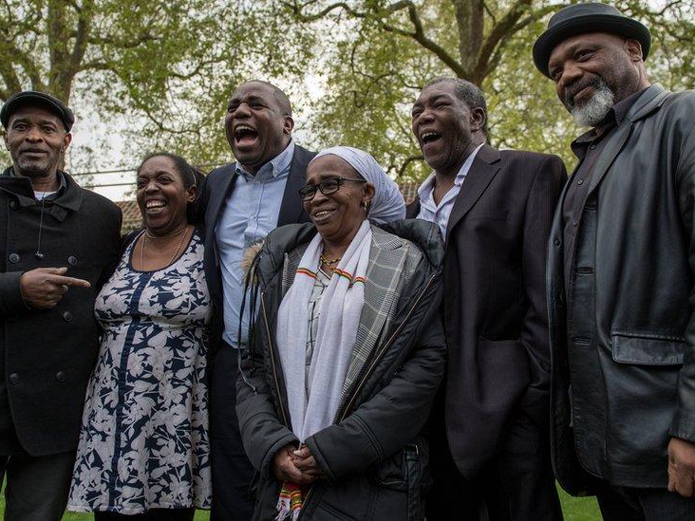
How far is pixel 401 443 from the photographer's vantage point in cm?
246

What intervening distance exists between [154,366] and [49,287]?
60 centimetres

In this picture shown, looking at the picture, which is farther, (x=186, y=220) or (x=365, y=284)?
(x=186, y=220)

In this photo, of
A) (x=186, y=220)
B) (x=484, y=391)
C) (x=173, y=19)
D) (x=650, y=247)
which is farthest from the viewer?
(x=173, y=19)

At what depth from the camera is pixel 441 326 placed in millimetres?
2701

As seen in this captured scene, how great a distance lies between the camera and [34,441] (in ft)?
10.0

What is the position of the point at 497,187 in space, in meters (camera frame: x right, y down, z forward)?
(0.63, -0.31, 2.86)

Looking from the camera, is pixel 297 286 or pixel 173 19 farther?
pixel 173 19

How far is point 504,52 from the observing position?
468 inches

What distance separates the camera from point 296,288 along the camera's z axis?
2704mm

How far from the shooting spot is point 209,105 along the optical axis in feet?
39.0

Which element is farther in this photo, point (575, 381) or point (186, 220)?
point (186, 220)

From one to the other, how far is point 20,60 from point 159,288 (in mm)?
12113

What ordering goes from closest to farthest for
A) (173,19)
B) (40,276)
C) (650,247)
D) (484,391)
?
1. (650,247)
2. (484,391)
3. (40,276)
4. (173,19)

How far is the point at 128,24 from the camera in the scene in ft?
37.5

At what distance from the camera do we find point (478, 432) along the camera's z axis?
2.55 m

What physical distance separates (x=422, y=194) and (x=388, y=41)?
8591 mm

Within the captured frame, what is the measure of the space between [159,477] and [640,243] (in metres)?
2.27

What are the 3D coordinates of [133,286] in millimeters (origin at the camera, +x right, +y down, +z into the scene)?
(-1045, 125, 3300)

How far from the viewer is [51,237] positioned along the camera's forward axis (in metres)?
3.32

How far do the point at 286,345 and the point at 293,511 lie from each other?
61 centimetres

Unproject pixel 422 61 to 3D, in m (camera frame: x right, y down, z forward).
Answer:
(1.60, -4.28, 14.60)

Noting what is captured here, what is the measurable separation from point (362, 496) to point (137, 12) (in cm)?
1063
